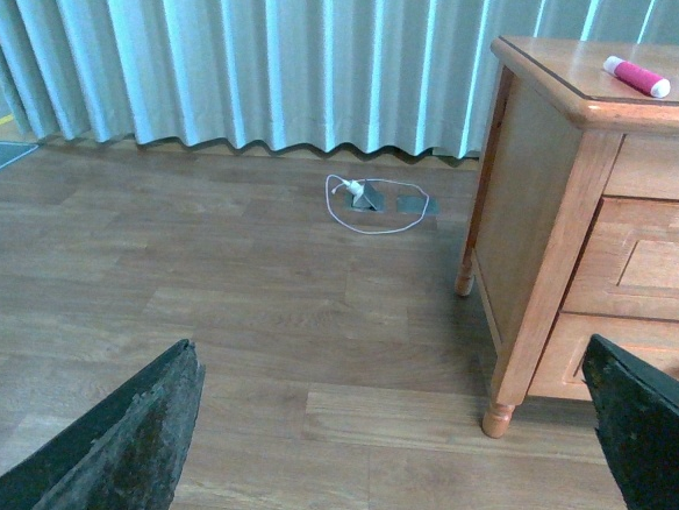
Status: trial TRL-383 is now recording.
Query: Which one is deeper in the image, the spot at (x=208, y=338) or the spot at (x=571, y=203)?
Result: spot at (x=208, y=338)
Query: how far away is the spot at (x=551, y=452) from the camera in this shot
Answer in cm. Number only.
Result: 68.6
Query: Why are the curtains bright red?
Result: The curtains are actually light blue, not red.
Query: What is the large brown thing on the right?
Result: A wooden cabinet with drawers
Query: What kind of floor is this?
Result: Wood-look plank floor
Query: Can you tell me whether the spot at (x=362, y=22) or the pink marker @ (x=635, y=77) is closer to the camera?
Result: pink marker @ (x=635, y=77)
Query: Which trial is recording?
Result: The trial being recorded is TRL-383.
